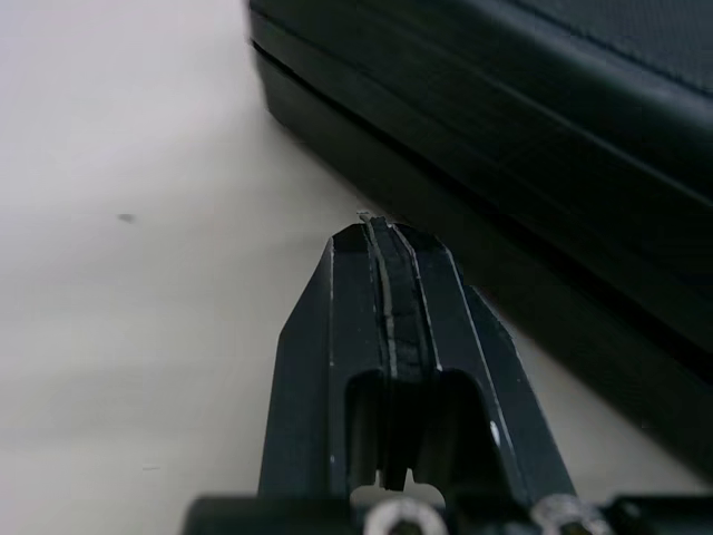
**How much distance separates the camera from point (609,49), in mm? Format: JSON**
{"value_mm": 72}

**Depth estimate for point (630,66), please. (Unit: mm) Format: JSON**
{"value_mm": 69}

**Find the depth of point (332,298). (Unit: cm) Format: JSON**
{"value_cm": 6.3}

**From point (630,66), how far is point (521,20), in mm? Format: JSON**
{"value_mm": 19}

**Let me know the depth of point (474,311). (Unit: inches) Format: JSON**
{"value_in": 2.5}

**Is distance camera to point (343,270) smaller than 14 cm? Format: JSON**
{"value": true}

